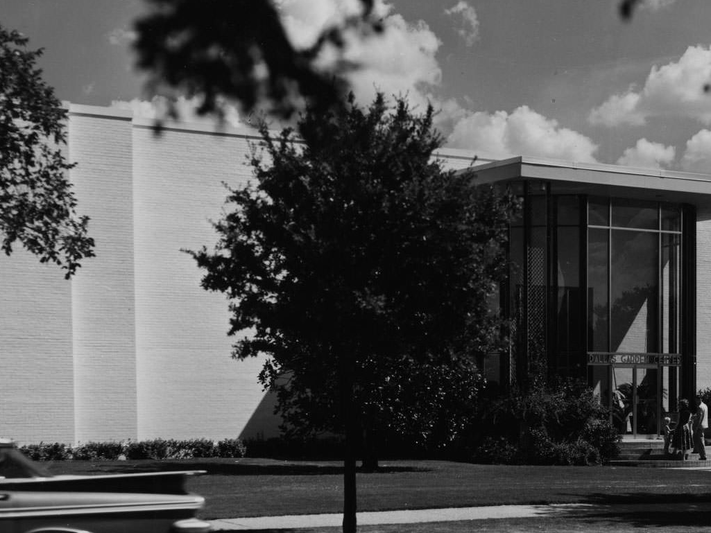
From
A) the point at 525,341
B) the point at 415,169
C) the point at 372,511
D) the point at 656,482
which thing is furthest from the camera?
the point at 525,341

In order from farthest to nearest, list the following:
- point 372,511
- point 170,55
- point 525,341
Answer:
point 525,341 > point 372,511 > point 170,55

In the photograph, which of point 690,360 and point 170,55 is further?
point 690,360

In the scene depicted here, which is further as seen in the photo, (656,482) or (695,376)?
(695,376)

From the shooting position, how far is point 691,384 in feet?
95.8

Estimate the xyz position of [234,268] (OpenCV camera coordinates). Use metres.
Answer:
(-1.41, 0.02, 12.30)

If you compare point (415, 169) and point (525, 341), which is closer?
point (415, 169)

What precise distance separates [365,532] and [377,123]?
5053 mm

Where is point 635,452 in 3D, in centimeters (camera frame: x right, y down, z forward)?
(737, 490, 2772)

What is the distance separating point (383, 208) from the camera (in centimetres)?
1166

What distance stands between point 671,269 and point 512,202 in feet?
61.9

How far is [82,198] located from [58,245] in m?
2.98

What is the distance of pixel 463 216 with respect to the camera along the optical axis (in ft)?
39.4

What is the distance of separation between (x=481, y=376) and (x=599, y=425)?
4.91 metres

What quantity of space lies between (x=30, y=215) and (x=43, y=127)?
4.60ft

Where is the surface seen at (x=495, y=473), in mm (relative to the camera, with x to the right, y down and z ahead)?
(3070, 4528, 23062)

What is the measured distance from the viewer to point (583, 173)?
27335 mm

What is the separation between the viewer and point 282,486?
1939 centimetres

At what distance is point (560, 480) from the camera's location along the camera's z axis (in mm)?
21080

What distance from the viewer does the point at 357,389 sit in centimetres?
1652

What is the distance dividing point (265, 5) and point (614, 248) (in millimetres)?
26323

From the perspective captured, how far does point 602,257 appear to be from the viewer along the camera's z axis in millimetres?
28927

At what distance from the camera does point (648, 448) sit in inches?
1099
